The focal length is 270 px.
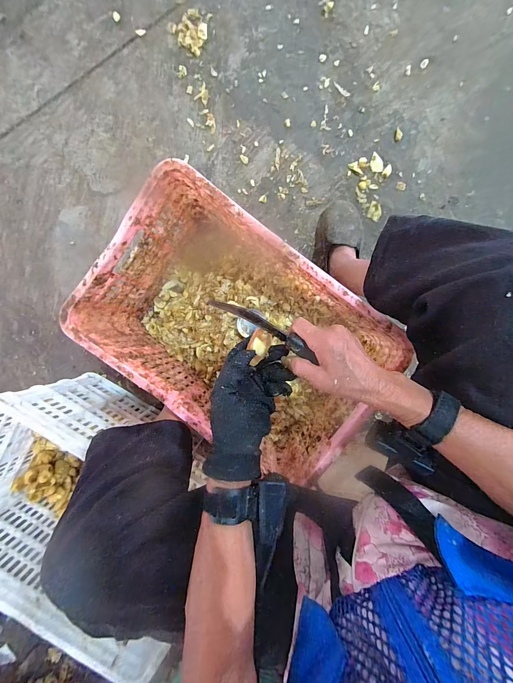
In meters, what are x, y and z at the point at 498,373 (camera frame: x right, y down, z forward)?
(0.246, 0.032, 0.279)

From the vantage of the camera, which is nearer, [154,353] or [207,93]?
[154,353]

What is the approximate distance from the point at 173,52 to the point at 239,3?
20.4 centimetres

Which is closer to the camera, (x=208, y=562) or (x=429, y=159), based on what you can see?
(x=208, y=562)

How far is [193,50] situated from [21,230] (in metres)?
0.661

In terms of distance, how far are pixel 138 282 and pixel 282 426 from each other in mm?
450

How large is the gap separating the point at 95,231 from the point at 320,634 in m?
0.911

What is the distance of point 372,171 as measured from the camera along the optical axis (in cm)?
68.6

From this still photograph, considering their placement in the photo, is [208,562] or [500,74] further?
[500,74]

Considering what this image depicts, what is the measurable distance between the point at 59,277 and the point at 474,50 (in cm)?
119.7

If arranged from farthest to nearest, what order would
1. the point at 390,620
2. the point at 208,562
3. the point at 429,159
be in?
1. the point at 429,159
2. the point at 208,562
3. the point at 390,620

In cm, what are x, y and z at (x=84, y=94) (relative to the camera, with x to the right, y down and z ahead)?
(-45.6, -65.5, 72.8)

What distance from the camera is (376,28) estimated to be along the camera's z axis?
0.672 meters

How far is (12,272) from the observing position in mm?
777

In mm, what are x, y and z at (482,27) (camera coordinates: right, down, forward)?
(539, -750, 655)

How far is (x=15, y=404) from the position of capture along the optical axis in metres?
0.508

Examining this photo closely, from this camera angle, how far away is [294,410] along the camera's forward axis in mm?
601

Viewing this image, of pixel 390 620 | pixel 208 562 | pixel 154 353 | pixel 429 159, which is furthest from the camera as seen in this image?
pixel 429 159

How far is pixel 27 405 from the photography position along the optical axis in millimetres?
524

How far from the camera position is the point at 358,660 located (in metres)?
0.214

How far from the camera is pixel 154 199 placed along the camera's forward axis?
47.3 cm

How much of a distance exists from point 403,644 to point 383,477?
0.187 m

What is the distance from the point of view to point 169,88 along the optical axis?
706mm
